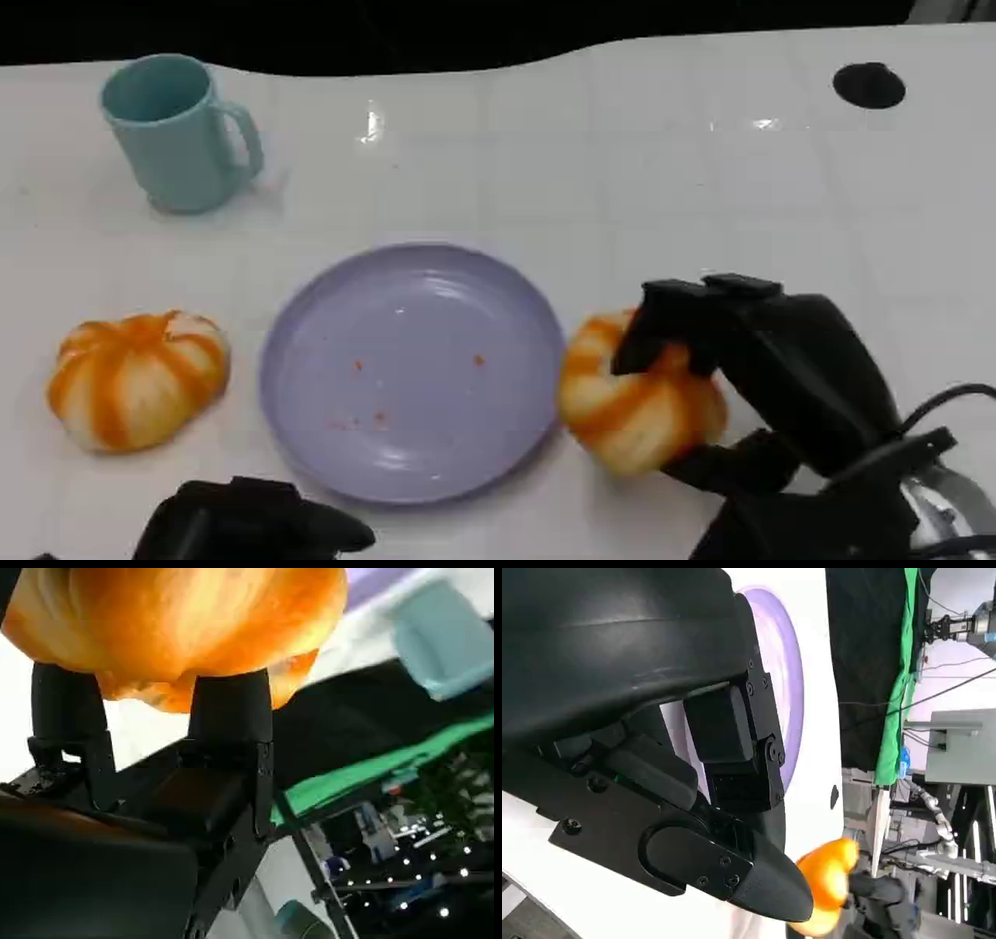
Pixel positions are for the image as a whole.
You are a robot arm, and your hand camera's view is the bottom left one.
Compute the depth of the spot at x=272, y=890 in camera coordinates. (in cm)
~185.8 cm

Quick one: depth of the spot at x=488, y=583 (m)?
~0.554 m

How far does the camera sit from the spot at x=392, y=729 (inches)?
~36.8 in

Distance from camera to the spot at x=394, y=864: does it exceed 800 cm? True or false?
False

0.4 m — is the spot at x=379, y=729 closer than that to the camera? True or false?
False

